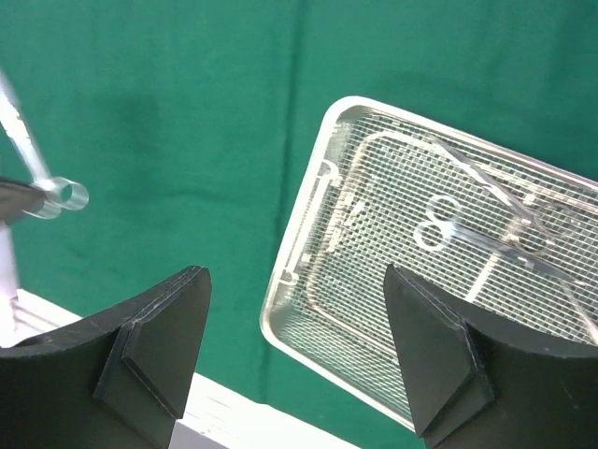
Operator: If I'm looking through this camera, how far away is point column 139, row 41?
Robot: 44 centimetres
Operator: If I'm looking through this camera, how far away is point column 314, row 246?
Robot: 40 centimetres
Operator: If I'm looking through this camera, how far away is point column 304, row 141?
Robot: 38 centimetres
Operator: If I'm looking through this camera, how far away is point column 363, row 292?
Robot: 39 centimetres
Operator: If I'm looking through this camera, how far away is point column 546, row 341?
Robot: 7 centimetres
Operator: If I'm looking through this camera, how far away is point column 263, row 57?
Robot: 38 centimetres
